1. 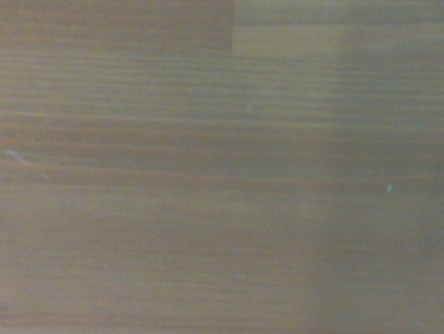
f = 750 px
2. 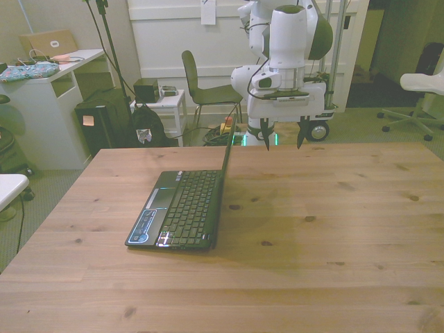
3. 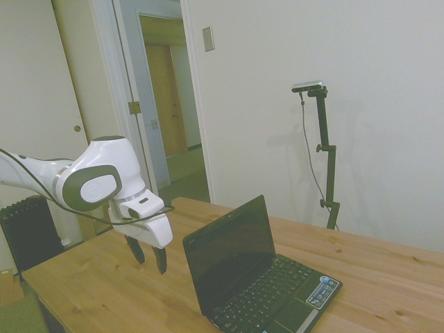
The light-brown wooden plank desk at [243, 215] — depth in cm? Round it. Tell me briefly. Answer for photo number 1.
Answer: It's roughly 25 centimetres from the lens.
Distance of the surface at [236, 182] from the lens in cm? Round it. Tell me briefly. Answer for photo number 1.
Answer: Close to 25 centimetres.
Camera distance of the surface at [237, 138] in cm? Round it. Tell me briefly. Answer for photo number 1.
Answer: It's roughly 25 centimetres from the lens.
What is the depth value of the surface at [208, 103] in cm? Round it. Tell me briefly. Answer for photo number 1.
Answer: Roughly 25 centimetres.
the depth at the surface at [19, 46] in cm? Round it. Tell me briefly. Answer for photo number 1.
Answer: Close to 26 centimetres.
